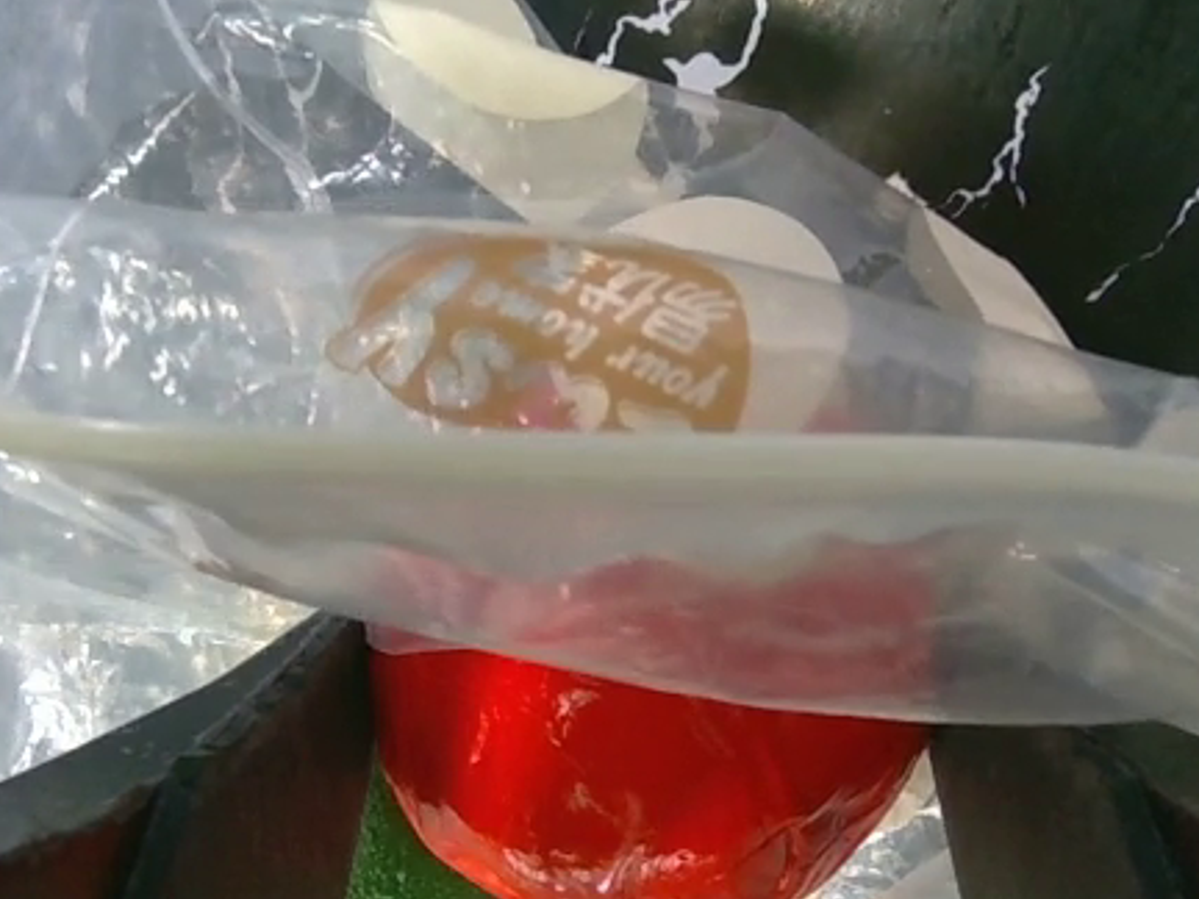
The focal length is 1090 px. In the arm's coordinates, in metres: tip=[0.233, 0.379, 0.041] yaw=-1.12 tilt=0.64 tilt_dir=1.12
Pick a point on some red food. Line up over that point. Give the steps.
Red food: at (653, 825)
Spot straight below the gripper: (655, 625)
Error right in the image ≈ 0.016 m
Error up in the image ≈ -0.001 m
Image right, in the arm's axes = (cos(yaw), sin(yaw)) = (cos(-1.12), sin(-1.12)) = (0.436, -0.900)
Image up, in the arm's axes = (-sin(yaw), cos(yaw)) = (0.900, 0.436)
Move = error right × image right + error up × image up = 0.016 × (0.436, -0.900) + (-0.001) × (0.900, 0.436) = (0.006, -0.015) m
Goal = tip + move = (0.233, 0.379) + (0.006, -0.015) = (0.239, 0.364) m
Distance to move = √(0.006² + (-0.015)²) = 0.016 m
Lined up already (within 0.02 m)? 0.016 < 0.02, so yes
